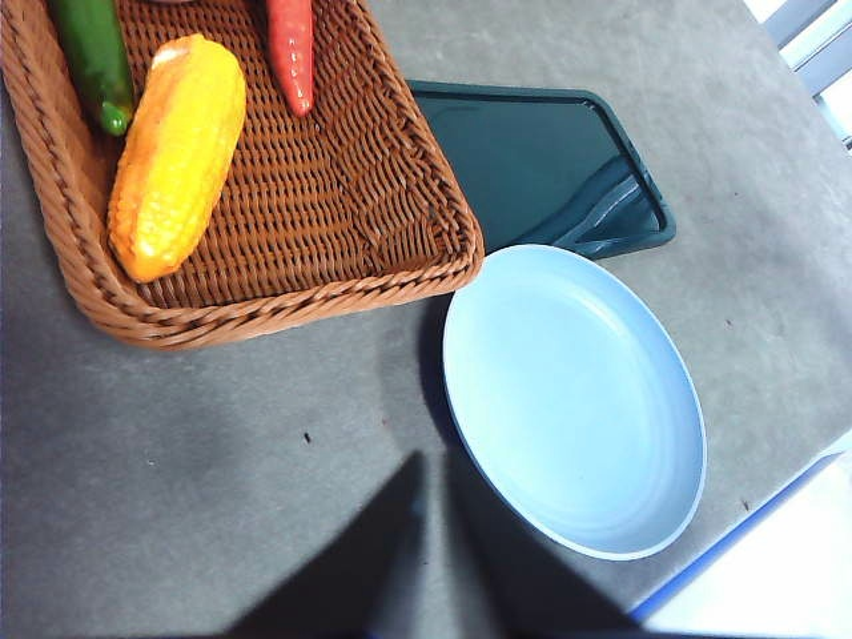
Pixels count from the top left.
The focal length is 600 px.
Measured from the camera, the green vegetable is 30.2cm away.
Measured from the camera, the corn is 27.5cm away.
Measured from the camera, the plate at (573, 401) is 40.0cm away.
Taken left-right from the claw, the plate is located 8.9cm right.
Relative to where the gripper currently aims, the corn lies 11.8cm left and 4.6cm up.
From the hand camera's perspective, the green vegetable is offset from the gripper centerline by 8.9cm up.
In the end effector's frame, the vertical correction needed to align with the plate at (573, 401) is 11.9cm down.
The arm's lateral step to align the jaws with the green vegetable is 17.1cm left.
